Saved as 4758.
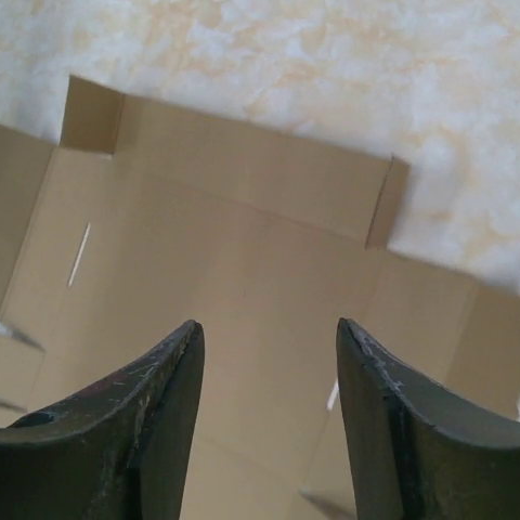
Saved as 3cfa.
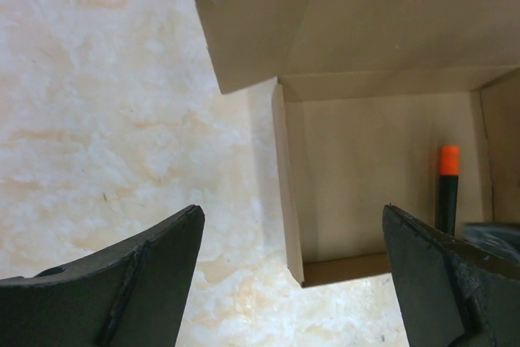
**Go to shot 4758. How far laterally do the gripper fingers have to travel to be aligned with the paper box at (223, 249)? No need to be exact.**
Left: 4 cm.

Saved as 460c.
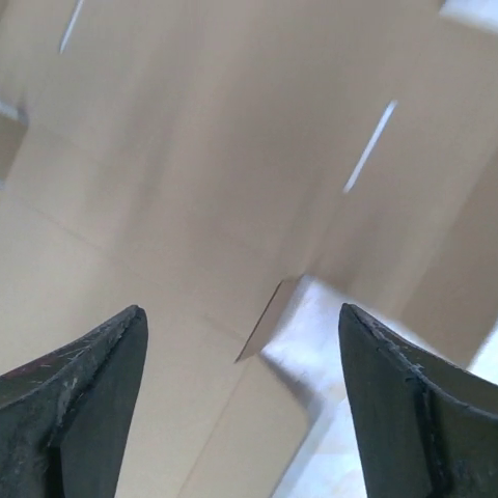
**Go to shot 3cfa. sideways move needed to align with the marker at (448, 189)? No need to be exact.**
Right: 17 cm.

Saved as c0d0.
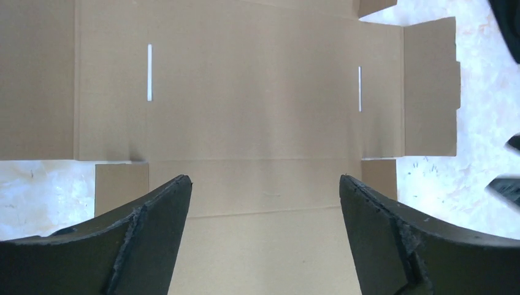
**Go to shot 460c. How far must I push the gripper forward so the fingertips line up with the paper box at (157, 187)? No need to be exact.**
17 cm.

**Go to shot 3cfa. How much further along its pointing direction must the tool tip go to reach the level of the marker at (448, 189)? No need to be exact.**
13 cm.

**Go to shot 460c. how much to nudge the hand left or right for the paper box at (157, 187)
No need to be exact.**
Left: 7 cm.

